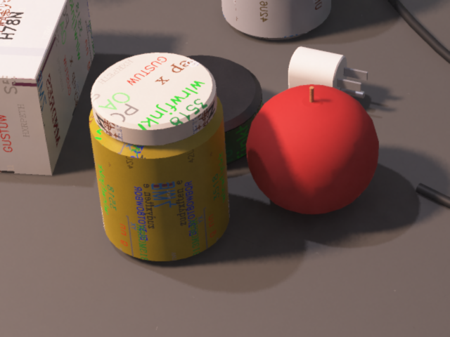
When the surface at [311, 62] and the jar @ [159, 156] are compared by distance to the camera, the closer is the jar @ [159, 156].
Judging by eye, the surface at [343, 166] is 0.832 m from the camera.
The plug @ [324, 71] lies at roughly 0.932 m from the camera.
The real-world distance between the surface at [311, 62] and the plug @ [324, 71] is approximately 0.011 m.
In camera coordinates, the surface at [152, 85] has a depth of 0.811 m.
The distance of the jar @ [159, 156] from the surface at [398, 170] is about 0.184 m.
Measured from the camera, the surface at [398, 170] is 0.905 m away.
